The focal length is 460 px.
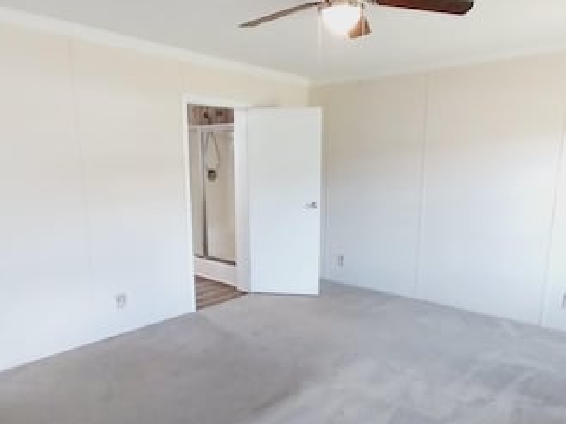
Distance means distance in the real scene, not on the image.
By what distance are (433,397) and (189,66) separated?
3.38 metres

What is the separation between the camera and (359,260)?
5.22m

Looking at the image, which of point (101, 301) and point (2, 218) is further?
point (101, 301)

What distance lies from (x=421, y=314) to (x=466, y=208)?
110cm

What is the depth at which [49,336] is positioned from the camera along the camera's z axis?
3437 millimetres

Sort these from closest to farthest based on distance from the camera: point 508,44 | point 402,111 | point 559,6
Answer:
point 559,6, point 508,44, point 402,111

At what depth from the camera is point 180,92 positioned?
4.18 meters

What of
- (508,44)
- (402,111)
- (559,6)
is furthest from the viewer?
(402,111)

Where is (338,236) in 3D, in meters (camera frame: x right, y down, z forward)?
(0.68, 0.30, 5.43)

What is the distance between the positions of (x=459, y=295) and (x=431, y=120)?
5.74 feet

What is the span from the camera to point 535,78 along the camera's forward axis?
3.83m

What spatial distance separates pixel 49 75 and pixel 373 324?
3203mm

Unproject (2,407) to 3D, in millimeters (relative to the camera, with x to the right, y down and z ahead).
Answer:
(-1651, 1163, 2682)

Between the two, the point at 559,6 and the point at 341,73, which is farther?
the point at 341,73

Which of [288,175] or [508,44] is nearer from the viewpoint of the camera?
[508,44]

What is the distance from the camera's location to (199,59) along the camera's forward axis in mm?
4298

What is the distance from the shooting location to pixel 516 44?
3.72 m

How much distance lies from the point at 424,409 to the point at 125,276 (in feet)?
8.63

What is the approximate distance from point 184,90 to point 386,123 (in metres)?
2.09

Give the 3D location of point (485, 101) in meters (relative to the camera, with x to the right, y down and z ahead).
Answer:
(1.84, -0.99, 4.12)

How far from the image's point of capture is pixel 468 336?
12.1ft

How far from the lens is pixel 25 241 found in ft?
10.8

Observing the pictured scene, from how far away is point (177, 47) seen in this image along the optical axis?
403 cm
